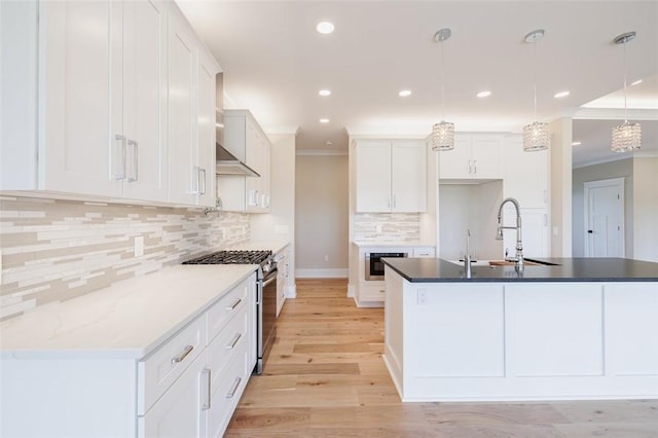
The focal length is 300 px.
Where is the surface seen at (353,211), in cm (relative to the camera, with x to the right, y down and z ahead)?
(38, -12, 482)

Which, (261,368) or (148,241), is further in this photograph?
(261,368)

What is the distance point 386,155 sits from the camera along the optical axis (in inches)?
179

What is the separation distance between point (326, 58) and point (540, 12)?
5.21 ft

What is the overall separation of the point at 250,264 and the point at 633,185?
773 cm

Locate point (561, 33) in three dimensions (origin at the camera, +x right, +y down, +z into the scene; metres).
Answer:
(1.78, -1.42, 2.33)

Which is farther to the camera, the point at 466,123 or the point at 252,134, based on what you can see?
the point at 466,123

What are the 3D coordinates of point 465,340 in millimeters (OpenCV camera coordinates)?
(923, 825, 2059)

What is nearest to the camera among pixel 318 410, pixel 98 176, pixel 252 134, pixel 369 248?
pixel 98 176

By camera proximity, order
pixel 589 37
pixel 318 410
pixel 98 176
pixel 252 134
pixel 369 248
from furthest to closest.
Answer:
pixel 369 248 > pixel 252 134 > pixel 589 37 > pixel 318 410 > pixel 98 176

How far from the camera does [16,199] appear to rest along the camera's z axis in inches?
45.0

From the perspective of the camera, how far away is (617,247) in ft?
21.2

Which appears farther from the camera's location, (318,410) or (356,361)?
(356,361)

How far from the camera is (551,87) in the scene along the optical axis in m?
3.31

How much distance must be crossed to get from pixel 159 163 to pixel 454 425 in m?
2.24

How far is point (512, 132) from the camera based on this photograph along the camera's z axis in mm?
4629

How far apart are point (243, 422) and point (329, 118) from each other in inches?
144

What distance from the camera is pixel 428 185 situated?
4504 mm

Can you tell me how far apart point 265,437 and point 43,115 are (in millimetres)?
1844

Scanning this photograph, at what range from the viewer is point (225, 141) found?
127 inches

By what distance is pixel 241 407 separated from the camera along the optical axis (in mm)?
2014

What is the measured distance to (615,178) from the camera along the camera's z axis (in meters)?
6.51

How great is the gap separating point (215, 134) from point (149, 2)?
970 mm
